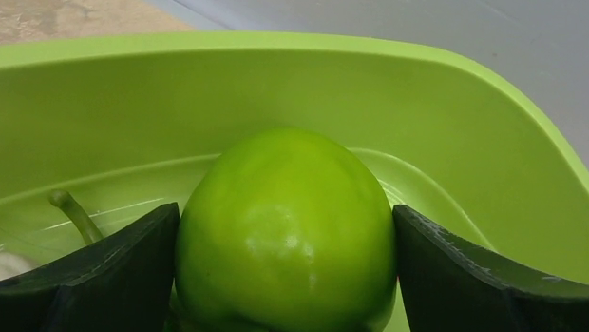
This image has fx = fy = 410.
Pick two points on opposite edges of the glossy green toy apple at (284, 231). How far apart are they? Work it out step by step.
Physical size ≈ 6.3 cm
Edges: (179, 231), (393, 231)
Size in the image = 393 - 179 = 214 px
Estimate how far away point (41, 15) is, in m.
0.214
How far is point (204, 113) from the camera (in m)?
0.162
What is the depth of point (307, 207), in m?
0.110
